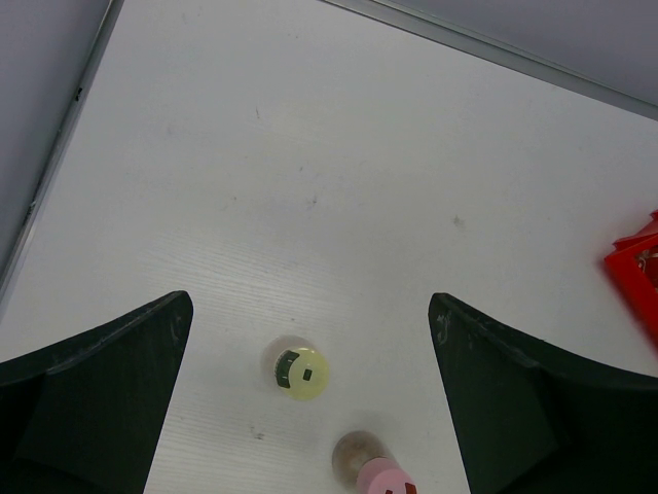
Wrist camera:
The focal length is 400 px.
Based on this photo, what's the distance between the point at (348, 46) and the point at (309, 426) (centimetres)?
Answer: 48.5 centimetres
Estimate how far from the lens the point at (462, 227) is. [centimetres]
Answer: 52.6 centimetres
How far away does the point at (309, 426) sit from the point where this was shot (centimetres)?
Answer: 44.4 centimetres
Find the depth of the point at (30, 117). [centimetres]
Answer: 44.0 centimetres
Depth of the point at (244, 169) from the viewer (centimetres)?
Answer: 48.4 centimetres
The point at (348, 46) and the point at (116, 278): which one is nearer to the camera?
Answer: the point at (116, 278)
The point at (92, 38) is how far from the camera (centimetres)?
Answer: 48.9 centimetres
